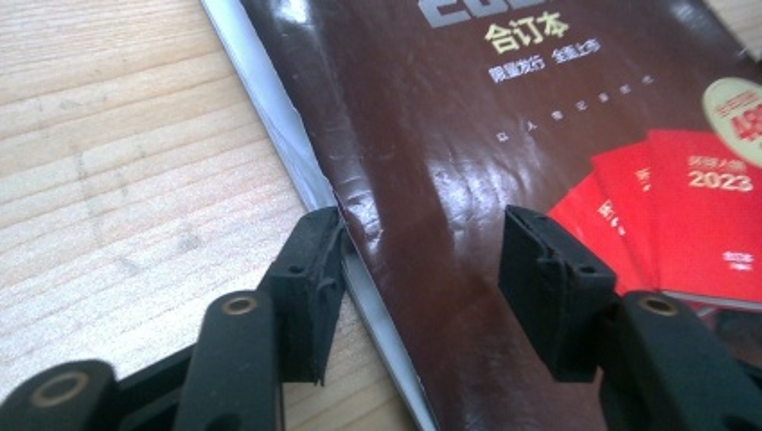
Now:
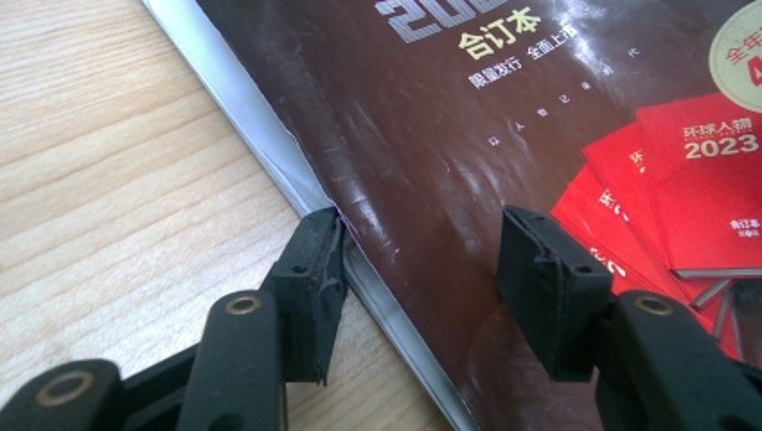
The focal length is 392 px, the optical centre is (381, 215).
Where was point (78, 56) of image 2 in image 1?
out of view
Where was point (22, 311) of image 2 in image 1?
[158, 194]
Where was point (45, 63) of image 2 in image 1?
out of view
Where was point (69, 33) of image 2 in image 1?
out of view
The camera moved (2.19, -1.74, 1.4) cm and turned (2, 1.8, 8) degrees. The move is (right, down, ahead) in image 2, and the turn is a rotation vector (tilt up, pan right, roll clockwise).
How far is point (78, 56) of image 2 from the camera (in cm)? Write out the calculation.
Same point in image 1: out of view, so can't triangulate
Depth by eye ~ 13.0 cm
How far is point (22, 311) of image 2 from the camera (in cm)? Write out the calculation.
Same point in image 1: (158, 194)
Lens distortion: small
Corrected for the turn = (158, 194) rotated by (-2, -1.8, -8) degrees = (142, 240)
Parallax in x = 142 - 22 = 120 px
Pixels from centre = 142 - 381 = -239 px
Depth = (focal length * move right - pixels from centre * move ahead) / parallax = (392 * 2.19 - (-239) * 1.4) / 120 = (858.48 - (-334.6)) / 120 = 1193.08 / 120 = 9.9 cm
